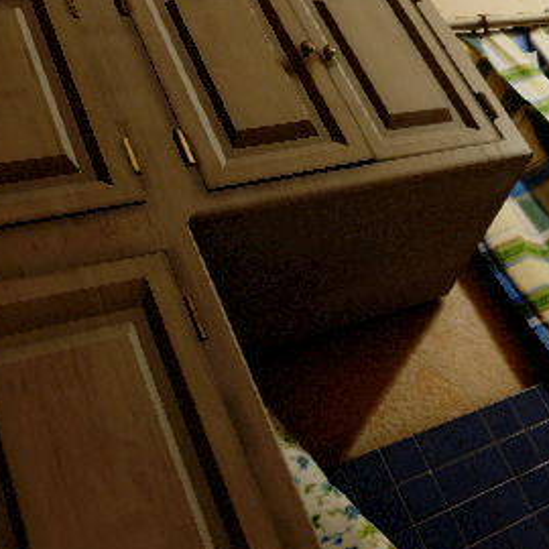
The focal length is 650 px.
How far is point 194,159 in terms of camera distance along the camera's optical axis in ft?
3.29

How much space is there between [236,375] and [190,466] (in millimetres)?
124

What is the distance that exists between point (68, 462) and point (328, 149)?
0.58m

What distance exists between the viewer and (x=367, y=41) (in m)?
1.21

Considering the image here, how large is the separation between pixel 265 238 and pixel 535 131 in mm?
1063

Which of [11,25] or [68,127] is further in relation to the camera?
[11,25]

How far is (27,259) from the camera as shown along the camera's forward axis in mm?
887

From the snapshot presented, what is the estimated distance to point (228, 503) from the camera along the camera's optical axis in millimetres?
727

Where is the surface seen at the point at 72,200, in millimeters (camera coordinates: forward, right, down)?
(934, -246, -89)

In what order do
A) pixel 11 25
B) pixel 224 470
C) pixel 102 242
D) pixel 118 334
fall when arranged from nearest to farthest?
pixel 224 470
pixel 118 334
pixel 102 242
pixel 11 25

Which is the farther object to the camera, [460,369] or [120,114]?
[460,369]

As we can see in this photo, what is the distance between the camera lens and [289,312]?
4.19ft

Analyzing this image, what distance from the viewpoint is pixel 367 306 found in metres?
1.38

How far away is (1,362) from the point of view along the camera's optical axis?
787mm

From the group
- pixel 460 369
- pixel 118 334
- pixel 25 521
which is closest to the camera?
pixel 25 521

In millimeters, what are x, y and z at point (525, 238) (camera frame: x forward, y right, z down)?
(1580, 641, -91)

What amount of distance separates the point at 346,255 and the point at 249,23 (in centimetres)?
41

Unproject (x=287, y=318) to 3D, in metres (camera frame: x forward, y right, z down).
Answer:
(1.30, 0.03, 0.09)

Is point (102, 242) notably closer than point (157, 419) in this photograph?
No

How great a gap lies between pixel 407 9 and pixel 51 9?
62 cm

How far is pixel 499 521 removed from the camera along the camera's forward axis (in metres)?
1.20

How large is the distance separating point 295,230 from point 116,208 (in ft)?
0.85

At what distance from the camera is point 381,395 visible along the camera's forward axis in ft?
4.50
